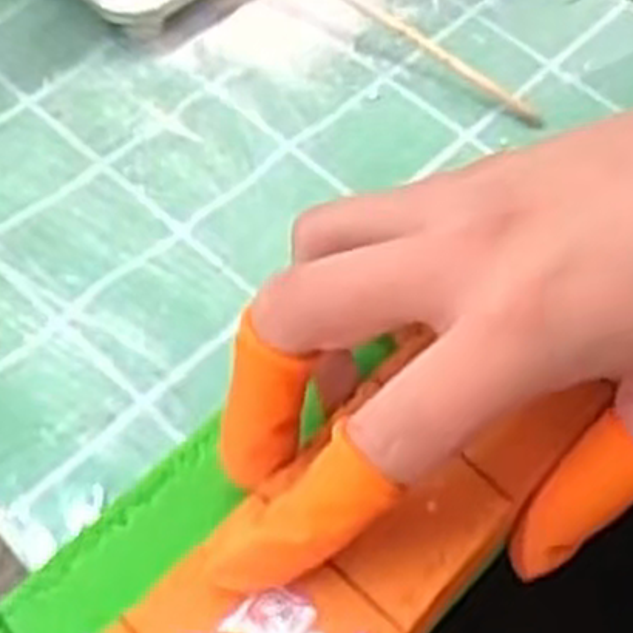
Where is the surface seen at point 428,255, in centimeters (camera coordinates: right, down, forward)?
(2.7, -1.5, 28.8)

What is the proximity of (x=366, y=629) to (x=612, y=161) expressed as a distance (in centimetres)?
12.5

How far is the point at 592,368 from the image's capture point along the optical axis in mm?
274

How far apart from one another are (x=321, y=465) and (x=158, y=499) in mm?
58

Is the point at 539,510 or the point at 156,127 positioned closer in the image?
the point at 539,510

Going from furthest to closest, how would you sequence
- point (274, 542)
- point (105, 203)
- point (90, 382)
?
1. point (105, 203)
2. point (90, 382)
3. point (274, 542)

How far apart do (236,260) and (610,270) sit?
0.14 metres

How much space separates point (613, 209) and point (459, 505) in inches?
3.41

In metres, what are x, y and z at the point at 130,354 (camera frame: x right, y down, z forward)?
(-0.053, 0.010, 0.359)

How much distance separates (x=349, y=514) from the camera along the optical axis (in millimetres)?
284

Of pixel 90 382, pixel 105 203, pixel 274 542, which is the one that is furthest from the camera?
pixel 105 203

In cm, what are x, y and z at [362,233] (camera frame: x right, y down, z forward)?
(1.2, -2.1, 30.5)

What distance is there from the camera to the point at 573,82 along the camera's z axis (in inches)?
16.40

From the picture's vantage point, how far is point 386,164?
398 mm

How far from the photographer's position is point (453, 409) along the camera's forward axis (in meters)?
0.27

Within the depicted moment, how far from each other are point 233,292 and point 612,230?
135 millimetres

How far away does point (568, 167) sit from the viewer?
0.29m

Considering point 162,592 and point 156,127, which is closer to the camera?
point 162,592

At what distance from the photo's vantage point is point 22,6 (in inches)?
17.14

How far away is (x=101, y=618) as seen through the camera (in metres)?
0.31

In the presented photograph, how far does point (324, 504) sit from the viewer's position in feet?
0.93
